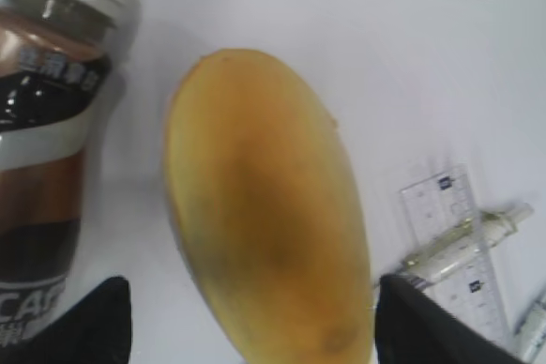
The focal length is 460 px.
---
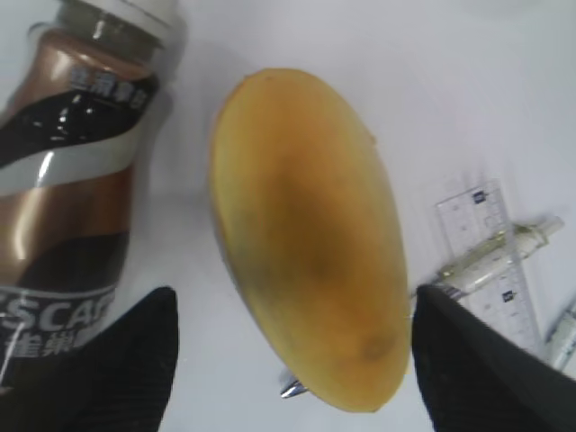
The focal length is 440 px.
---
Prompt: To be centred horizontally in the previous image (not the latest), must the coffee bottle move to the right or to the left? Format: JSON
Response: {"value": "right"}

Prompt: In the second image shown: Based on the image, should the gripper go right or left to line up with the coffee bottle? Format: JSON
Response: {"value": "left"}

